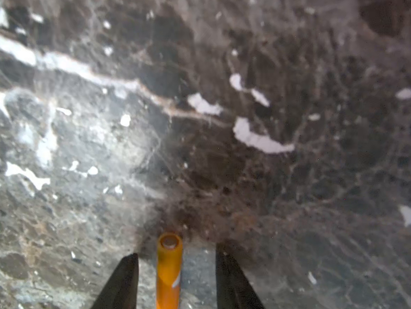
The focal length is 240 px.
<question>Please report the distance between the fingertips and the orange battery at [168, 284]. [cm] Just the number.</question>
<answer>0.6</answer>
